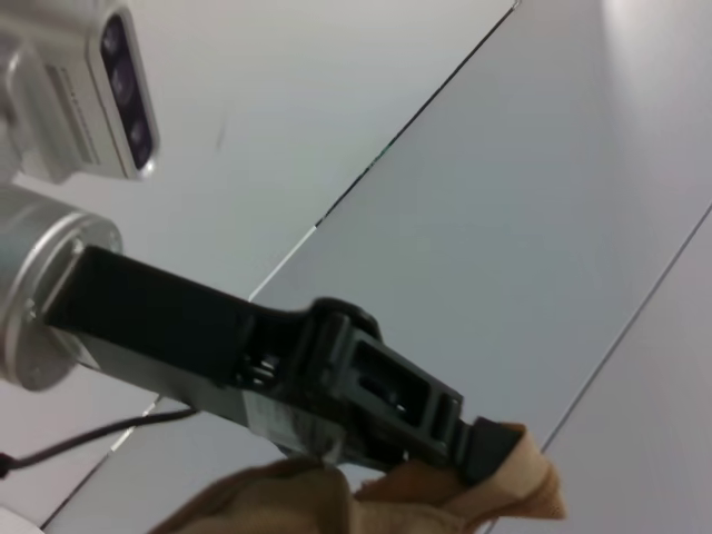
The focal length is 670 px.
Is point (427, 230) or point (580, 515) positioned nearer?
point (580, 515)

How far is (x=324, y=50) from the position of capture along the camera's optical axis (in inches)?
25.20

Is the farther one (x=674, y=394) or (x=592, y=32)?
(x=592, y=32)

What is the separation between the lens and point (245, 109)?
61.5 cm

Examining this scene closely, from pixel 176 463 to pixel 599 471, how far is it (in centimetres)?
36.0

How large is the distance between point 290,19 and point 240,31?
2.02 inches

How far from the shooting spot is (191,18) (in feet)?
1.819

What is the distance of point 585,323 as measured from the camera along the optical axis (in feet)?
1.765

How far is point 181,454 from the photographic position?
2.003 feet

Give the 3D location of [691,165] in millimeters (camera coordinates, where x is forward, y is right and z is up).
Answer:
(590, 284, 90)

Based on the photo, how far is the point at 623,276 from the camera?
0.551m

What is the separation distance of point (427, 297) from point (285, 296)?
0.148m

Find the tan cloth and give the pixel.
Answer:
(528, 483)

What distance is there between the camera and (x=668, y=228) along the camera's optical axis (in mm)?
562

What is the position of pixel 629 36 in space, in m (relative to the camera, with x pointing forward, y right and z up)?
(0.696, 0.271, 0.238)

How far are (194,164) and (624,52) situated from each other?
441 millimetres

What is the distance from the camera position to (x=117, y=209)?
57.5 cm
